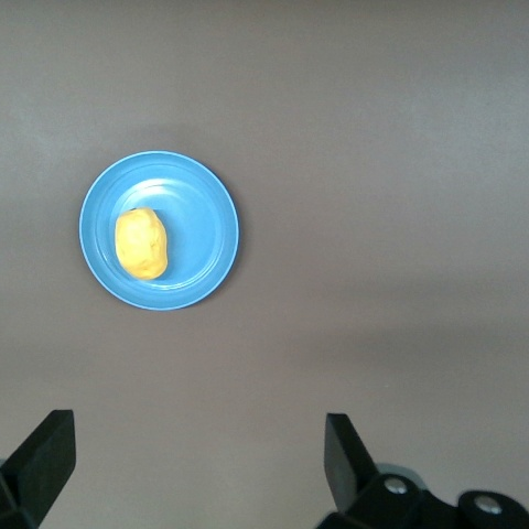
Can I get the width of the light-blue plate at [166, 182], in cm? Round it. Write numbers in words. Twenty centimetres.
